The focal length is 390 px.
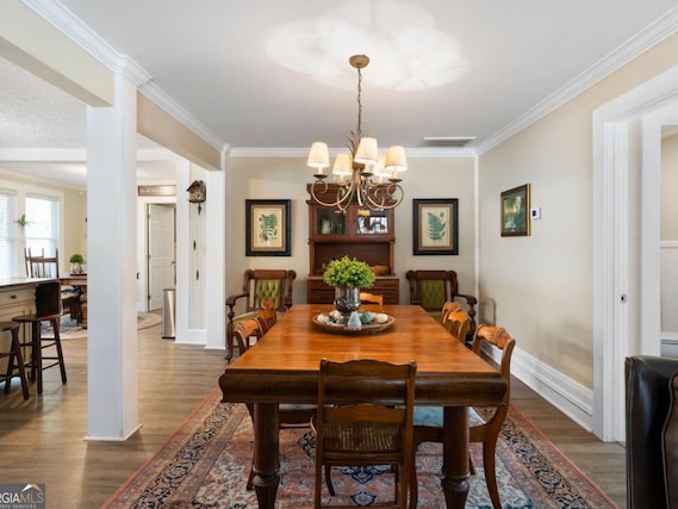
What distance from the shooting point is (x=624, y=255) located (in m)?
2.43

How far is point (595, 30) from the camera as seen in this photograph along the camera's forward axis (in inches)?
84.3

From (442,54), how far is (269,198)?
3.02 m

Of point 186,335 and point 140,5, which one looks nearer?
point 140,5

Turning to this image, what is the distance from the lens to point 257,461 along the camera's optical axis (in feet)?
5.43

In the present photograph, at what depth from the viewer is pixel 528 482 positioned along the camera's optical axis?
6.77ft

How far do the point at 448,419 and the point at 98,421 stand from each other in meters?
2.26

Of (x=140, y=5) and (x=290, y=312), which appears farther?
(x=290, y=312)

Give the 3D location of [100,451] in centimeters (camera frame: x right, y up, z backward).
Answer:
(-146, -120, -244)

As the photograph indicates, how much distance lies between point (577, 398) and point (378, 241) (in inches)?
101

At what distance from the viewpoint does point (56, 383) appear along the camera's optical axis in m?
3.69

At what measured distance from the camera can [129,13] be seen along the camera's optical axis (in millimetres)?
2048

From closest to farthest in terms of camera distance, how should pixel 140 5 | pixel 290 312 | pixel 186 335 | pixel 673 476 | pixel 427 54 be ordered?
pixel 673 476, pixel 140 5, pixel 427 54, pixel 290 312, pixel 186 335

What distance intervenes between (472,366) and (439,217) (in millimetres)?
3489

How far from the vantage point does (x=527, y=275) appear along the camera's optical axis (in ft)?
11.9

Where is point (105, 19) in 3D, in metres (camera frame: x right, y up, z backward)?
(-1.23, 1.24, -2.11)

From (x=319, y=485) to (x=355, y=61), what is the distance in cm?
233

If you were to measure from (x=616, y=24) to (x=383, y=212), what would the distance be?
2.91m

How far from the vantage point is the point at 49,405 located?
3.16 m

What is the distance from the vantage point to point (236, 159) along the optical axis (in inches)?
196

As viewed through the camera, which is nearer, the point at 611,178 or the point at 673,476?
the point at 673,476

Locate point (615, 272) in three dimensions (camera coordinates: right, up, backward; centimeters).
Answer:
(177, -11, -246)

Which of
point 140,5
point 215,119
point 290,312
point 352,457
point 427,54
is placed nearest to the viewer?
point 352,457
